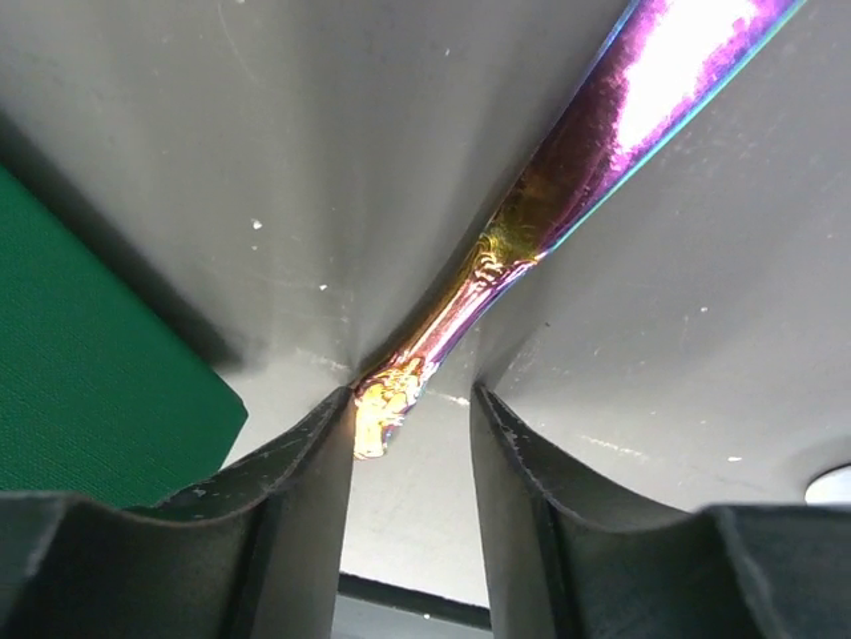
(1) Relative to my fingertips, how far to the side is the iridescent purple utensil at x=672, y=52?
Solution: 40 millimeters to the right, roughly.
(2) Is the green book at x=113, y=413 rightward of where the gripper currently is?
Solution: no
